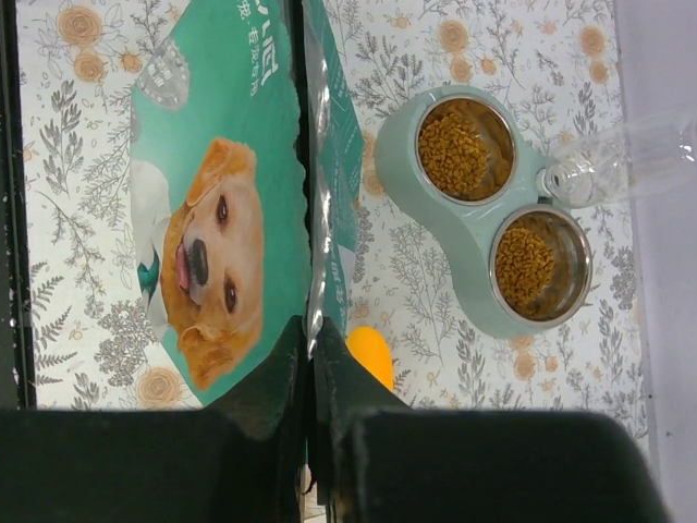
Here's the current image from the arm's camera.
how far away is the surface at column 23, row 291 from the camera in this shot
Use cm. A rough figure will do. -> 41
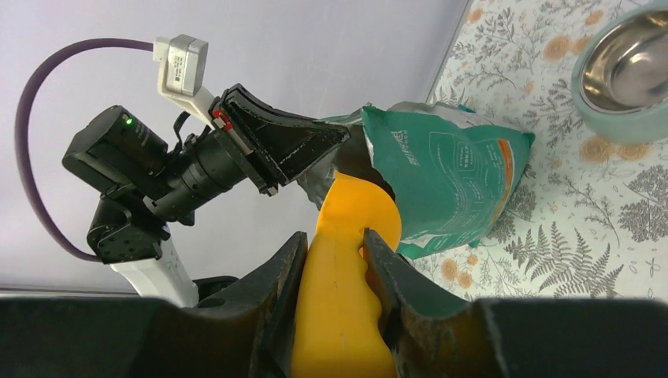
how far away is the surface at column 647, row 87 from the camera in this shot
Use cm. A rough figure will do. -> 40
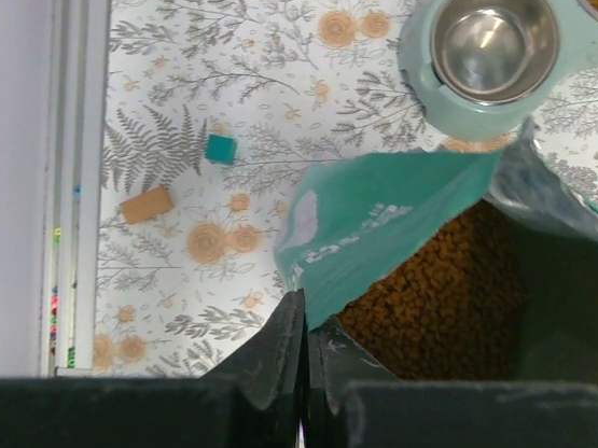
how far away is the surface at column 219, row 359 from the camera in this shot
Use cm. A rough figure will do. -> 50
